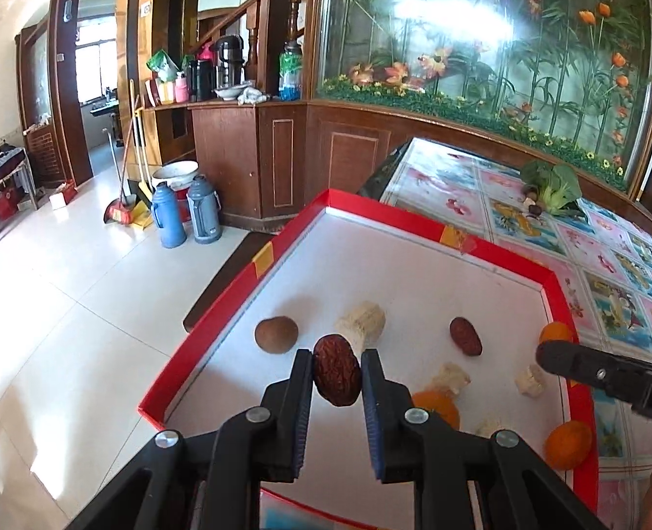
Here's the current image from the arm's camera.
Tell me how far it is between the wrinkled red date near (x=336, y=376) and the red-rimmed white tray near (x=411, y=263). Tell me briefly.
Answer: Estimated: 17.5 cm.
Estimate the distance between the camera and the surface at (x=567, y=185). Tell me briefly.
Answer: Approximately 40.2 cm.
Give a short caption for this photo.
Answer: A gripper picks up a wrinkled date above a red-edged white board.
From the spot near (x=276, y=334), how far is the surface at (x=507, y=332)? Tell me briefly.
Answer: About 18.3 cm, straight-line.
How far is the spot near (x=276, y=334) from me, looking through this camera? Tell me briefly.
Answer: 16.4 cm or so.
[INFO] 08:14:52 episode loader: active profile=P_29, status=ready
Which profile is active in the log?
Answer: P_29
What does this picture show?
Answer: A black gripper holds a wrinkled dark red item over a white board with a red border, with other small food items on it and a tiled room behind.
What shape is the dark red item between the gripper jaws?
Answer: An elongated oval
